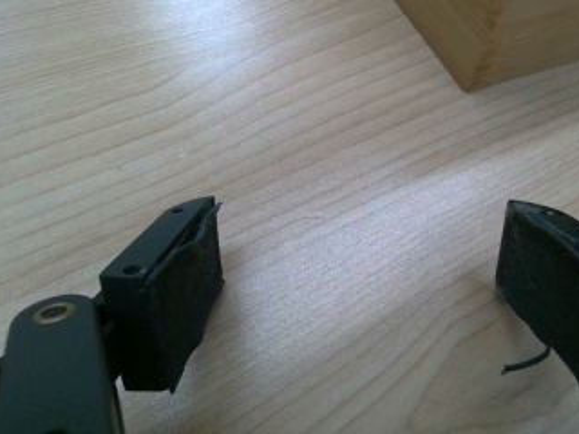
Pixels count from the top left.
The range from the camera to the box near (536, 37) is 12.1 centimeters.
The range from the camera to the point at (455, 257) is 10.6 centimeters.
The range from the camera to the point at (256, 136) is 12.8 centimeters.
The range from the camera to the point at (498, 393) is 9.0 centimeters.
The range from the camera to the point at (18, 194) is 12.1 centimeters.
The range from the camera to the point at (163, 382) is 6.9 centimeters.
